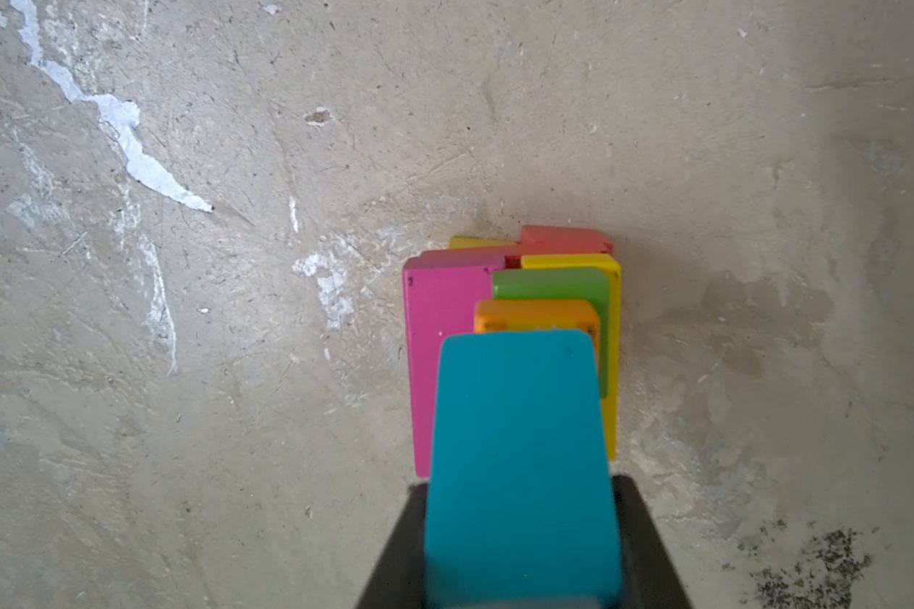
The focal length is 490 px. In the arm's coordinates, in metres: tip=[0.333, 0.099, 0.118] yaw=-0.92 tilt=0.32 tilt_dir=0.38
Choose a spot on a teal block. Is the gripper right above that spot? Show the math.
Teal block: at (522, 546)
Where the gripper would land: (504, 514)
Gap right in the picture ≈ 0.001 m
Gap up in the picture ≈ 0.010 m, after correcting for the viewing angle (in raw pixels, the point is below the landing spot)
Picture right, in the arm's axes = (cos(yaw), sin(yaw)) = (cos(-0.92), sin(-0.92)) = (0.606, -0.796)
Picture up, in the arm's axes = (-sin(yaw), cos(yaw)) = (0.796, 0.606)
Move = gap right × picture right + gap up × picture up = 0.001 × (0.606, -0.796) + 0.010 × (0.796, 0.606) = (0.009, 0.005) m
Target = tip + move = (0.333, 0.099) + (0.009, 0.005) = (0.342, 0.104) m
Distance to move = √(0.009² + 0.005²) = 0.010 m
Lined up (within 0.02 m)? 0.010 < 0.02, so yes
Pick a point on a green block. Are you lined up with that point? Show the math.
Green block: at (580, 283)
Where the gripper would land: (504, 514)
Gap right in the picture ≈ 0.025 m
Gap up in the picture ≈ 0.031 m
Picture right, in the arm's axes = (cos(yaw), sin(yaw)) = (cos(-0.92), sin(-0.92)) = (0.606, -0.796)
Picture up, in the arm's axes = (-sin(yaw), cos(yaw)) = (0.796, 0.606)
Move = gap right × picture right + gap up × picture up = 0.025 × (0.606, -0.796) + 0.031 × (0.796, 0.606) = (0.040, -0.001) m
Target = tip + move = (0.333, 0.099) + (0.040, -0.001) = (0.373, 0.098) m
Distance to move = √(0.040² + (-0.001)²) = 0.040 m
Lined up (within 0.02 m)? 0.040 ≥ 0.02, so no
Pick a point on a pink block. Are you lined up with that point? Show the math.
Pink block: at (445, 292)
Where the gripper would land: (504, 514)
Gap right in the picture ≈ -0.012 m
Gap up in the picture ≈ 0.028 m
Picture right, in the arm's axes = (cos(yaw), sin(yaw)) = (cos(-0.92), sin(-0.92)) = (0.606, -0.796)
Picture up, in the arm's axes = (-sin(yaw), cos(yaw)) = (0.796, 0.606)
Move = gap right × picture right + gap up × picture up = -0.012 × (0.606, -0.796) + 0.028 × (0.796, 0.606) = (0.015, 0.027) m
Target = tip + move = (0.333, 0.099) + (0.015, 0.027) = (0.348, 0.126) m
Distance to move = √(0.015² + 0.027²) = 0.031 m
Lined up (within 0.02 m)? 0.031 ≥ 0.02, so no
